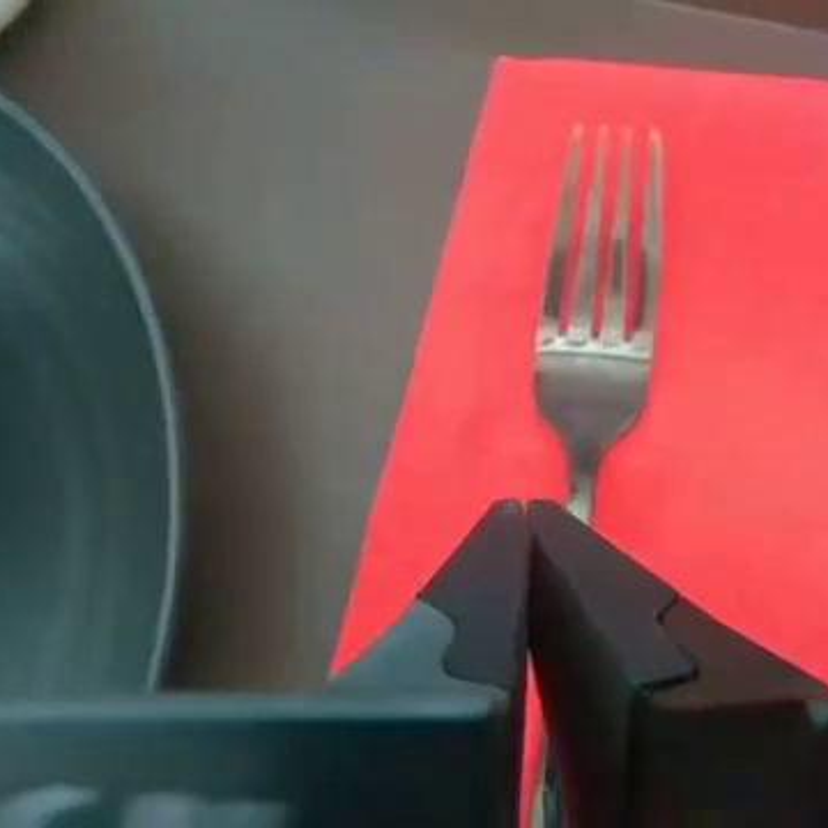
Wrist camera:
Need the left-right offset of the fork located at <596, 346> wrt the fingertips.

Right 14 mm.

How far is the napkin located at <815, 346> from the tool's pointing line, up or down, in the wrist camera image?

Up 18 mm.

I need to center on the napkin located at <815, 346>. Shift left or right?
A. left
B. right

B.

